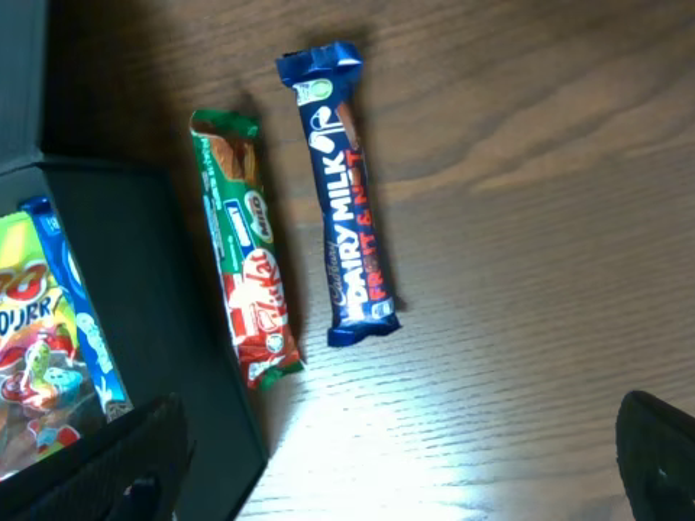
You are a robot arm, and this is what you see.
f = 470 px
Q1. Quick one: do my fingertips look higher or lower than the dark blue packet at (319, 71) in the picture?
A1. lower

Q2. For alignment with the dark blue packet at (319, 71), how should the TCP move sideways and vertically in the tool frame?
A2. 3.7cm to the left / 6.0cm up

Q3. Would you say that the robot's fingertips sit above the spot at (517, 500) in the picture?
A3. yes

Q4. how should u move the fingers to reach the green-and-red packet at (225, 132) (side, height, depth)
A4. 8.3cm to the left / 3.3cm up / 15.6cm forward

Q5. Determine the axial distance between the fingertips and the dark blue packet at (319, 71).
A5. 16.2cm

